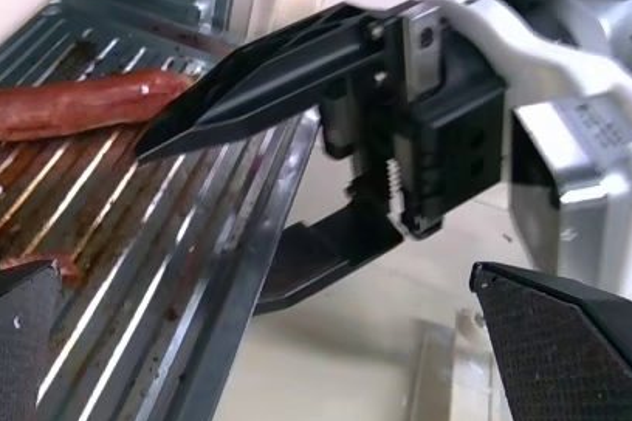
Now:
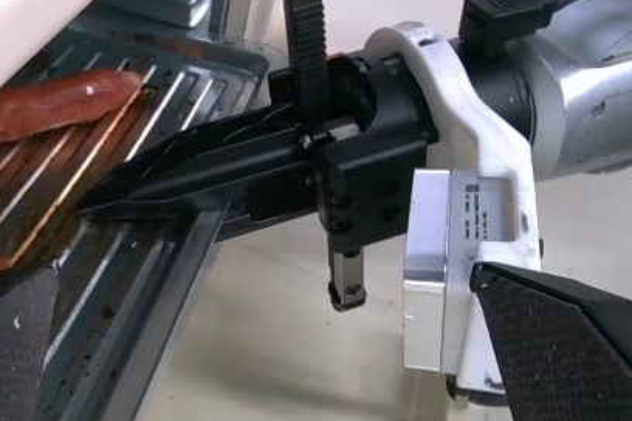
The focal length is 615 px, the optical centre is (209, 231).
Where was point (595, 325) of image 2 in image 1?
on the gripper
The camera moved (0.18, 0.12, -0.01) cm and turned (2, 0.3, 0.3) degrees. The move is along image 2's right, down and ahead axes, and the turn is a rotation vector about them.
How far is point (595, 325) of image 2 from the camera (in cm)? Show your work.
Same point in image 1: it moves with the camera, so can't triangulate
Depth by eye ≈ 7.2 cm
